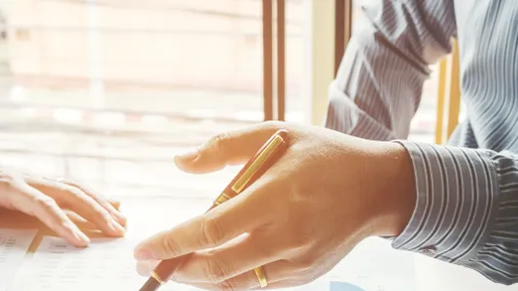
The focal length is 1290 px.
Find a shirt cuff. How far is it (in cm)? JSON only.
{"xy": [451, 202], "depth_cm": 85.8}
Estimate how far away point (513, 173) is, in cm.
88.0
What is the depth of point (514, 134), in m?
1.145
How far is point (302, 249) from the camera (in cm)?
82.1
